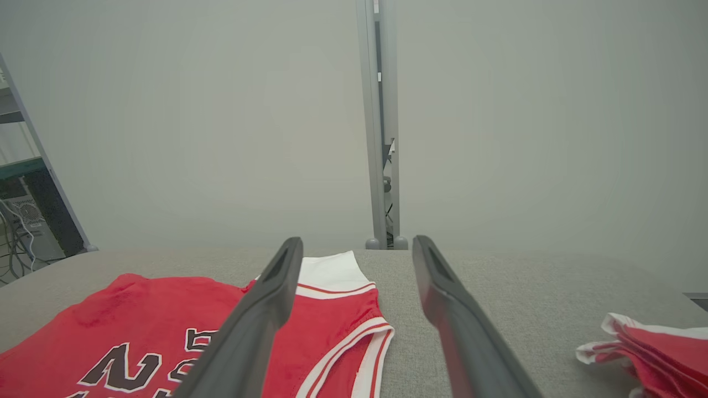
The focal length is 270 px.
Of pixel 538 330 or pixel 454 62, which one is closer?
pixel 538 330

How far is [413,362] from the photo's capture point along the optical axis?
0.235 meters

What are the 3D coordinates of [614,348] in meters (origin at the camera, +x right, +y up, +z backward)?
(0.187, -0.094, -0.186)

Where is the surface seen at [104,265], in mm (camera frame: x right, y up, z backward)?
(-466, -89, -494)

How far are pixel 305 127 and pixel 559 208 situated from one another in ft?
2.095

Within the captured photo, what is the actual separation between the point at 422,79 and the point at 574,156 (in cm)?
37.6

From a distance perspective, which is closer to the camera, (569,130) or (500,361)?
(500,361)

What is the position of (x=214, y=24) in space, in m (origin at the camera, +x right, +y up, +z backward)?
(-0.317, 0.441, -0.608)

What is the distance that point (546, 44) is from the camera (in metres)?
0.525

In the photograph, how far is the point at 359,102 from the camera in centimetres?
62.6

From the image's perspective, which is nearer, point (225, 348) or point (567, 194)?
point (225, 348)

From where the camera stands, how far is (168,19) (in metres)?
0.616

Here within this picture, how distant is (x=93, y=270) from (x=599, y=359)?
72.0cm

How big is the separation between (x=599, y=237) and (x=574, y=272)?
0.433 metres

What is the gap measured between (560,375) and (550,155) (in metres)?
0.539

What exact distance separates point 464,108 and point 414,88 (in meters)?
0.118

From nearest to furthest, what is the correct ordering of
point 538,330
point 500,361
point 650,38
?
point 500,361, point 538,330, point 650,38

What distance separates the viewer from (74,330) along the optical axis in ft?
0.972

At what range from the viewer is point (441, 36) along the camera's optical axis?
55.1 cm

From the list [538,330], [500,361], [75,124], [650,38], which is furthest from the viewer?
[75,124]

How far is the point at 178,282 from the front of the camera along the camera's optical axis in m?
0.337

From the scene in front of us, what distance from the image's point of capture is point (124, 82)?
681mm

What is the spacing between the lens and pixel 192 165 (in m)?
0.738
